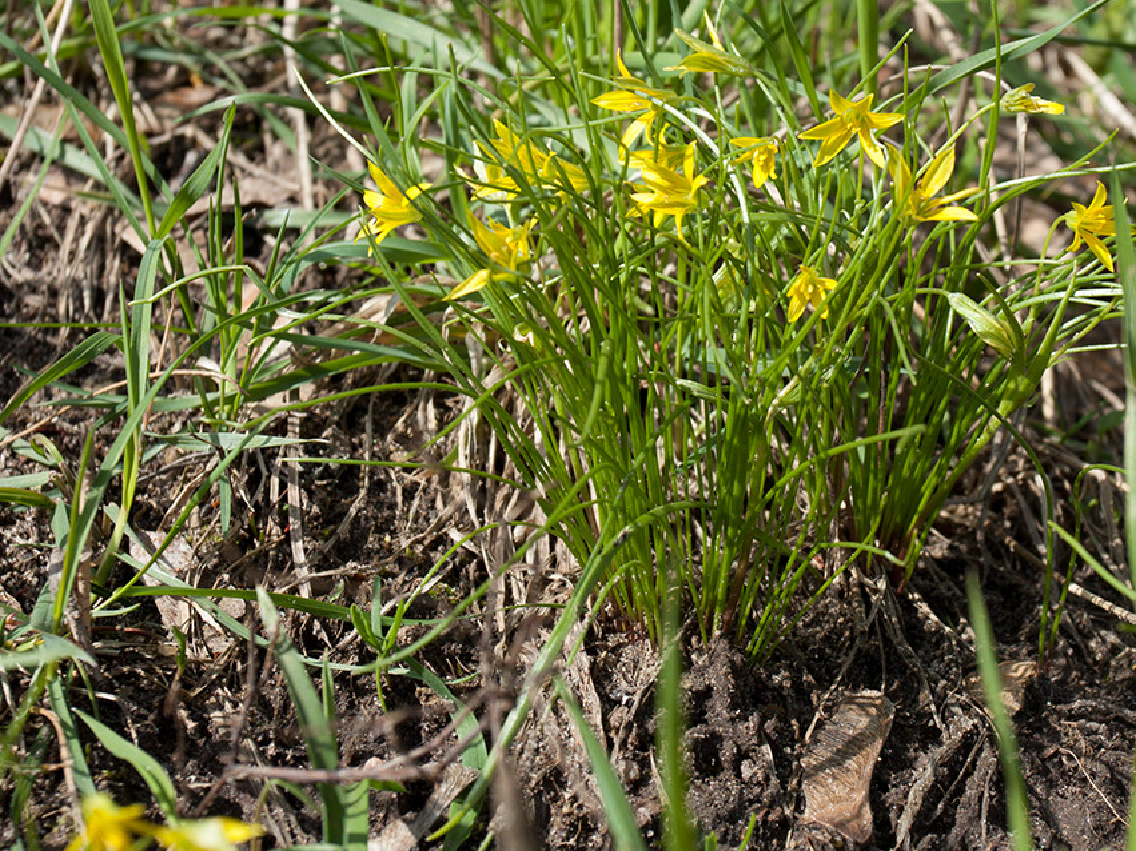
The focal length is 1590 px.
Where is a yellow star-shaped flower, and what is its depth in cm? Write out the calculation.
Pixel: (523, 168)
Edge pixels: (486, 162), (588, 179)
Span in the image = sqrt((588 - 486)**2 + (179 - 162)**2) = 103 px
Physical span ~ 2.4 cm
Depth = focal length * physical span / span in the image = 1590 * 2.4 / 103 = 37.0 cm
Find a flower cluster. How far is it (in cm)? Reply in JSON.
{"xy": [686, 187], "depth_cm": 35.6}
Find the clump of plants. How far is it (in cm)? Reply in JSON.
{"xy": [746, 314], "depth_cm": 37.0}
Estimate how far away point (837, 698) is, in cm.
40.3
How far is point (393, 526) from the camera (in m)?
0.44
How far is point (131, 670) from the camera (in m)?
0.39
